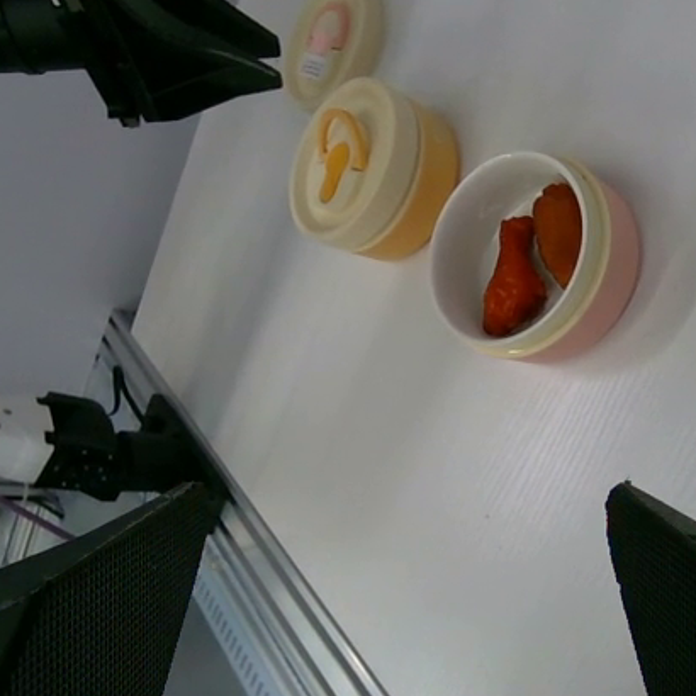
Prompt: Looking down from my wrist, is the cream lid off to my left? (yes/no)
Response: yes

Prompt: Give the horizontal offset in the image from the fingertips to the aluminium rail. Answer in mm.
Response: 92 millimetres left

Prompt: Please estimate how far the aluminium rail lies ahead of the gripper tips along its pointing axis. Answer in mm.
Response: 100 millimetres

